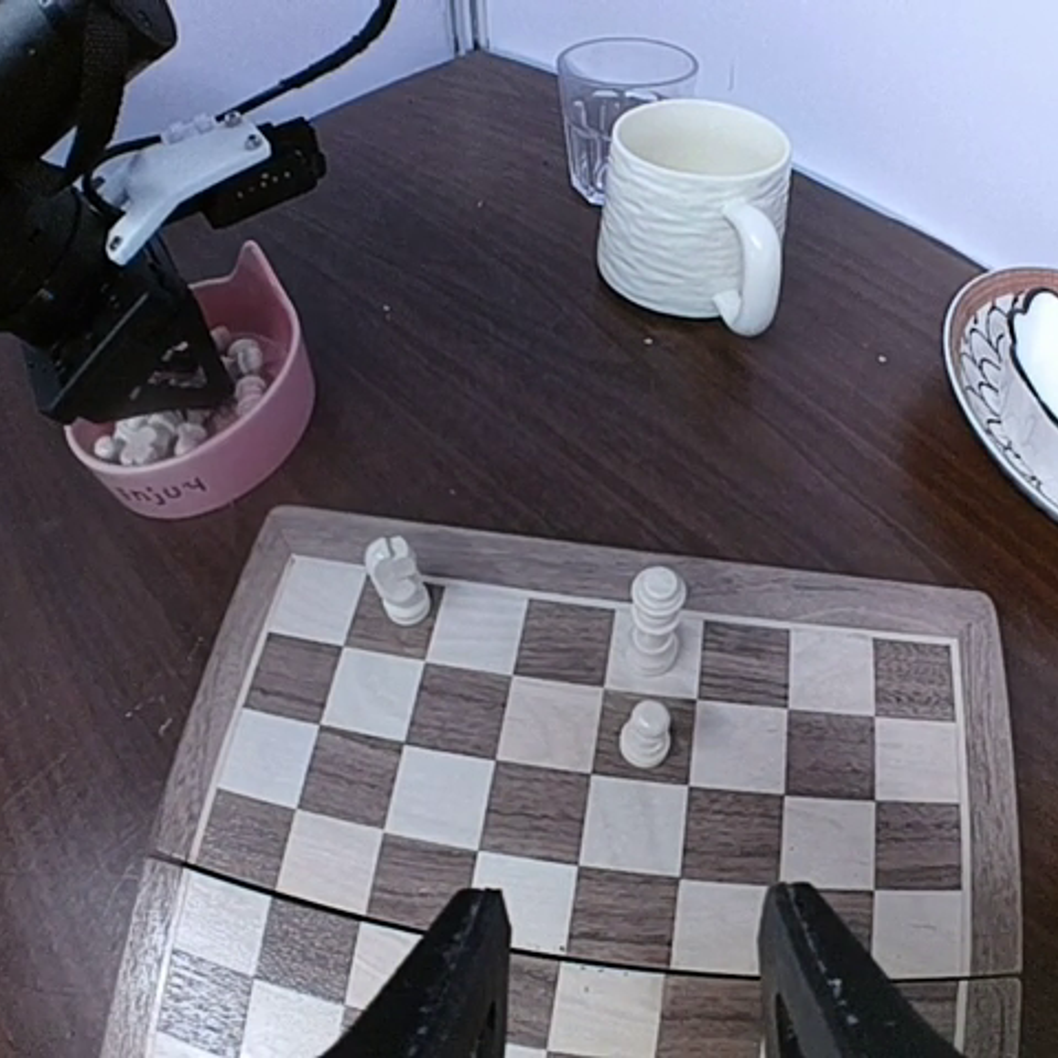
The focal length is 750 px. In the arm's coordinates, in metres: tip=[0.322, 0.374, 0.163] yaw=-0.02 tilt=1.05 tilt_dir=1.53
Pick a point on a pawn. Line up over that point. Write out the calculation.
Pawn: at (644, 739)
Going straight down, the gripper lands at: (626, 963)
Gap right in the picture ≈ 0.006 m
Gap up in the picture ≈ 0.064 m
Picture right, in the arm's axes = (cos(yaw), sin(yaw)) = (cos(-0.02), sin(-0.02)) = (1.000, -0.020)
Picture up, in the arm's axes = (-sin(yaw), cos(yaw)) = (0.020, 1.000)
Move = gap right × picture right + gap up × picture up = 0.006 × (1.000, -0.020) + 0.064 × (0.020, 1.000) = (0.007, 0.064) m
Target = tip + move = (0.322, 0.374) + (0.007, 0.064) = (0.329, 0.438) m
Length of the move = √(0.007² + 0.064²) = 0.064 m
Lined up to begin with (within 0.02 m)? 0.064 ≥ 0.02, so no
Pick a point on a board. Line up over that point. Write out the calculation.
Board: at (371, 770)
Going straight down, the gripper lands at: (626, 963)
Gap right in the picture ≈ -0.081 m
Gap up in the picture ≈ 0.057 m
Picture right, in the arm's axes = (cos(yaw), sin(yaw)) = (cos(-0.02), sin(-0.02)) = (1.000, -0.020)
Picture up, in the arm's axes = (-sin(yaw), cos(yaw)) = (0.020, 1.000)
Move = gap right × picture right + gap up × picture up = -0.081 × (1.000, -0.020) + 0.057 × (0.020, 1.000) = (-0.080, 0.059) m
Target = tip + move = (0.322, 0.374) + (-0.080, 0.059) = (0.242, 0.433) m
Length of the move = √((-0.080)² + 0.059²) = 0.099 m
Lined up to begin with (within 0.02 m)? 0.099 ≥ 0.02, so no
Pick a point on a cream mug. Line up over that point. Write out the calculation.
Cream mug: at (673, 186)
Going straight down, the gripper lands at: (626, 963)
Gap right in the picture ≈ 0.024 m
Gap up in the picture ≈ 0.303 m
Picture right, in the arm's axes = (cos(yaw), sin(yaw)) = (cos(-0.02), sin(-0.02)) = (1.000, -0.020)
Picture up, in the arm's axes = (-sin(yaw), cos(yaw)) = (0.020, 1.000)
Move = gap right × picture right + gap up × picture up = 0.024 × (1.000, -0.020) + 0.303 × (0.020, 1.000) = (0.030, 0.303) m
Target = tip + move = (0.322, 0.374) + (0.030, 0.303) = (0.352, 0.677) m
Length of the move = √(0.030² + 0.303²) = 0.304 m
Lined up to begin with (within 0.02 m)? 0.304 ≥ 0.02, so no
